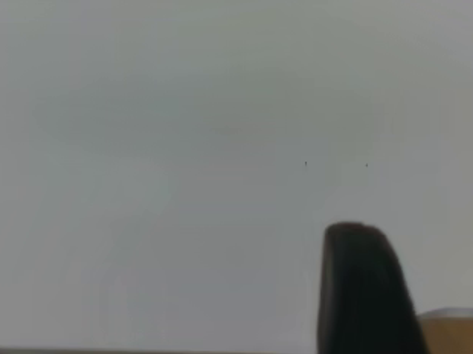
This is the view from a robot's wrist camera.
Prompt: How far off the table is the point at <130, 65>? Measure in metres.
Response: 0.000 metres

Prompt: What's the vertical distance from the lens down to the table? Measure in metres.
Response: 0.479 metres

